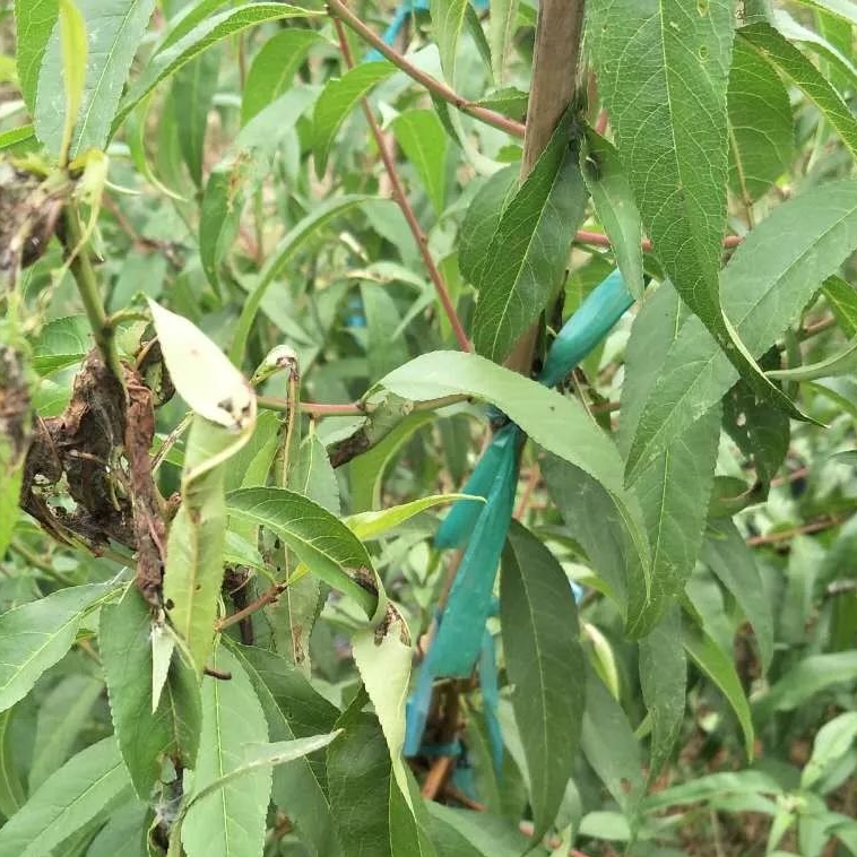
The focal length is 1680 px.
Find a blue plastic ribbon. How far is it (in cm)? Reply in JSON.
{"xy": [494, 525], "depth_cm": 57.4}
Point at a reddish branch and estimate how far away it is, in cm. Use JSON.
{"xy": [405, 205], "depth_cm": 67.6}
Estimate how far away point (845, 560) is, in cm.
88.4
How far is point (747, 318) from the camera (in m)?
0.48
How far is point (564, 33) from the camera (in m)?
0.50
